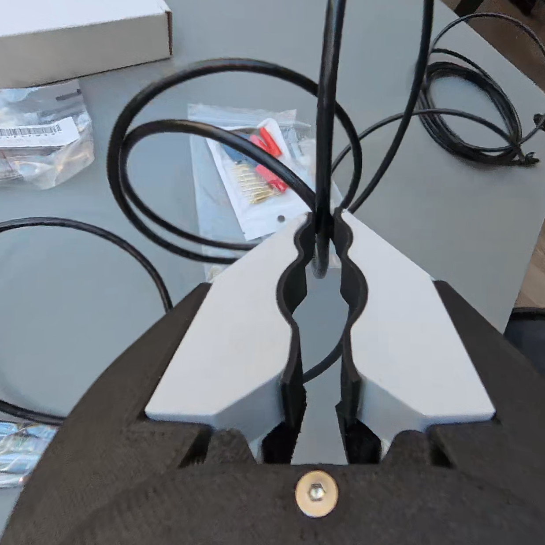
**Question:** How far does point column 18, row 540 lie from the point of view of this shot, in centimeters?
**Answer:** Approximately 5.9 cm.

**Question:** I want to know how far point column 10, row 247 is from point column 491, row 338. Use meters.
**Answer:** Approximately 0.337 m.

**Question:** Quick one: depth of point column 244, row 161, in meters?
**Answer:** Approximately 0.361 m.

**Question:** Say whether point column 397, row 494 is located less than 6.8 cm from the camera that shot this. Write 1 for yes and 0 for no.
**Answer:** 1

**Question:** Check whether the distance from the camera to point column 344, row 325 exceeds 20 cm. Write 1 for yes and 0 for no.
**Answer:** 1

